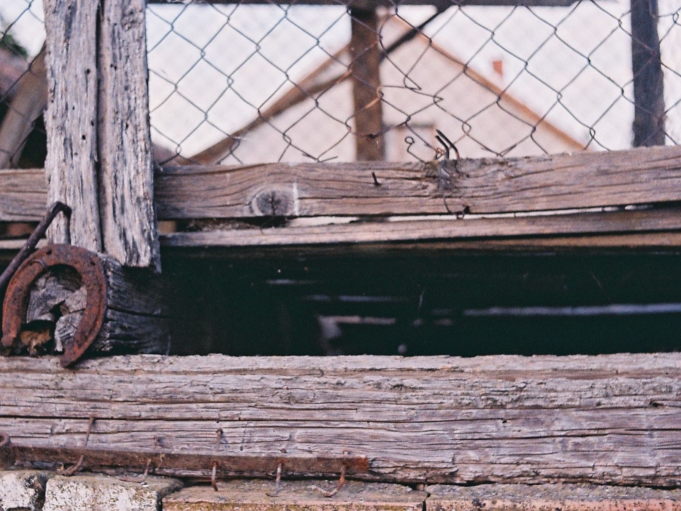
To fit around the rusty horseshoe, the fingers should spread 129 millimetres.
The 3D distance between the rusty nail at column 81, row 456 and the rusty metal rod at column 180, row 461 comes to 113 millimetres.
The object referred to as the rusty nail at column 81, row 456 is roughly 73 millimetres long.
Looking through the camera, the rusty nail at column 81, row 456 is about 1014 millimetres away.
